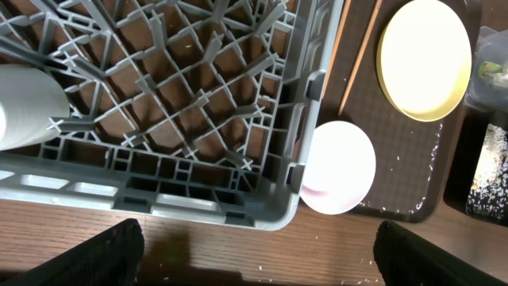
remaining stroke from fingertips to the cup at column 28, row 107:
12.6 cm
the cup at column 28, row 107 left-right relation to gripper:
left
wrist-cam vertical offset from the tool axis to the cup at column 28, row 107:
up by 0.8 cm
